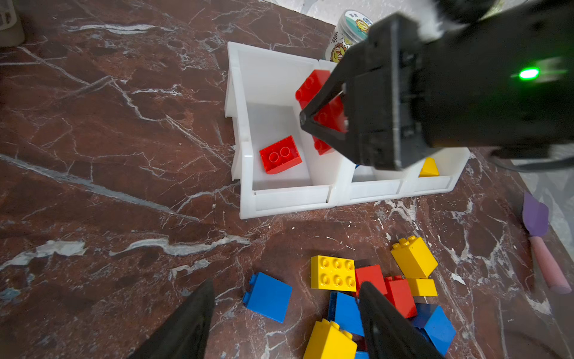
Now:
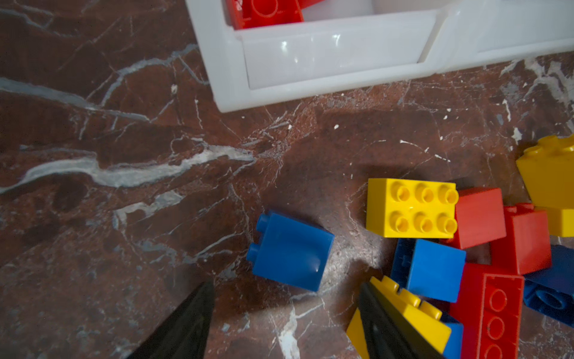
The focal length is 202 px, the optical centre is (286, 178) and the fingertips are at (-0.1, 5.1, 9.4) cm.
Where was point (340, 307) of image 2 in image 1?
[297, 343]
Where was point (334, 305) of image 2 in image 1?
[293, 341]
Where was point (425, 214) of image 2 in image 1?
[339, 276]
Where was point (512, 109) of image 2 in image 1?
[383, 223]
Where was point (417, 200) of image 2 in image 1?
[334, 267]
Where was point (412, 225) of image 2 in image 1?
[332, 281]
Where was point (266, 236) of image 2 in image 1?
[255, 285]
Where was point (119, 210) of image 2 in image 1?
[173, 269]
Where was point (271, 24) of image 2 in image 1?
[266, 188]
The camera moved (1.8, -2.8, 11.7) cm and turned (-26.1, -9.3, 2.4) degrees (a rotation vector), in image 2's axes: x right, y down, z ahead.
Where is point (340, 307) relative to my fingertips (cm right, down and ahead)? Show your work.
Match in image 1: (297, 343)
Lens distortion: small
Without the rotation = (297, 343) rotated by (26.1, 9.3, -2.4) degrees = (329, 226)
Shift in y = 226 - 307 = -81 px
Pixels from centre = 226 - 178 = 48 px
Depth = (focal length · move down - pixels from centre · move ahead) / shift = (202 · (-2.8) - 48 · 11.7) / (-81) = (-565.6 - 561.6) / (-81) = -1127.2 / (-81) = 13.9 cm
Right of the camera ≈ 3.8 cm
Down from the camera ≈ 8.3 cm
From the fingertips = (right, down, depth) - fingertips = (3.8, 8.3, 13.9) - (-0.1, 5.1, 9.4) = (3.9, 3.2, 4.5) cm
Between the fingers? no
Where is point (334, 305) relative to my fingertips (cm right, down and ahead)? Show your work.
Match in image 1: (293, 341)
Lens distortion: small
Without the rotation = (293, 341) rotated by (26.1, 9.3, -2.4) degrees = (326, 224)
Shift in y = 224 - 305 = -81 px
Pixels from centre = 224 - 178 = 46 px
Depth = (focal length · move down - pixels from centre · move ahead) / shift = (202 · (-2.8) - 46 · 11.7) / (-81) = (-565.6 - 538.2) / (-81) = -1103.8 / (-81) = 13.6 cm
Right of the camera ≈ 3.3 cm
Down from the camera ≈ 8.0 cm
From the fingertips = (right, down, depth) - fingertips = (3.3, 8.0, 13.6) - (-0.1, 5.1, 9.4) = (3.4, 2.9, 4.2) cm
Between the fingers? no
